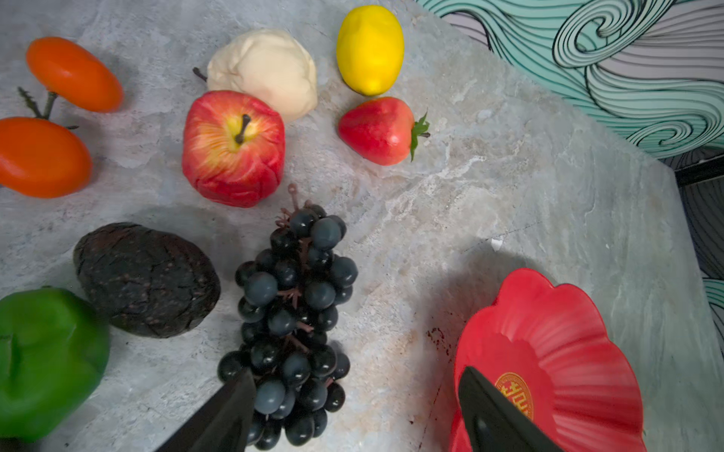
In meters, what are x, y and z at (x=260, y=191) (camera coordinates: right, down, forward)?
(-0.069, -0.026, 0.181)

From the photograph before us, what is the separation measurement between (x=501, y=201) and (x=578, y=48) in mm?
305

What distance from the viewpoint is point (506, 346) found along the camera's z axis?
27.4cm

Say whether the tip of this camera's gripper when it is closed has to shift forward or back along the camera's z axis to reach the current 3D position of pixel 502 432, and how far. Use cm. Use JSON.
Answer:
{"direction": "back", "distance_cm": 2.8}

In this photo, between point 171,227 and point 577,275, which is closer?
point 171,227

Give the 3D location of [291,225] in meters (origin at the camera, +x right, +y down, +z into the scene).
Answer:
(-0.042, -0.003, 0.161)

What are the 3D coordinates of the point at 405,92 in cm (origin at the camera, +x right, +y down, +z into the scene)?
(5.9, -16.0, 31.2)

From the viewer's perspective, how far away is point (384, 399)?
0.215 metres

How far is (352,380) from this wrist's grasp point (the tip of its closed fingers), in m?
0.131

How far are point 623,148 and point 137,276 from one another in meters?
0.770

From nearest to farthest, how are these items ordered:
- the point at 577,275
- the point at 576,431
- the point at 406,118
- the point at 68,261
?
the point at 68,261 → the point at 406,118 → the point at 576,431 → the point at 577,275

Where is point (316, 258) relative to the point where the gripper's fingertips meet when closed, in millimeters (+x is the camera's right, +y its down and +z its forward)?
(-26, -34, 65)

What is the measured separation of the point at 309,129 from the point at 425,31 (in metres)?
0.242

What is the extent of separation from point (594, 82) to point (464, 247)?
438 mm

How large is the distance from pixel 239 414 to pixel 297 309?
96 millimetres

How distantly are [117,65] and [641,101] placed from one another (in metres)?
0.778

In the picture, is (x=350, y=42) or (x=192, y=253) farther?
(x=350, y=42)

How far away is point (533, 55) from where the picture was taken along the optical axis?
1.405ft

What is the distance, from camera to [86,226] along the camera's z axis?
16.9cm

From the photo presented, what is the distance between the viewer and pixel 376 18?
0.238 m

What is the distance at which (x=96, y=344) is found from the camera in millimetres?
136

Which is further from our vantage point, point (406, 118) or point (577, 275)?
point (577, 275)

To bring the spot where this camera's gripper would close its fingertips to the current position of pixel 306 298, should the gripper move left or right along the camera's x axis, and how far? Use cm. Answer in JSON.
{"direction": "left", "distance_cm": 3.1}

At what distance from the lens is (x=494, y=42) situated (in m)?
0.417

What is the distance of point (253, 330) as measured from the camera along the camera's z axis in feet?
0.530

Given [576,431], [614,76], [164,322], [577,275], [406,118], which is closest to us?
[164,322]

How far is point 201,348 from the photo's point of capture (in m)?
0.176
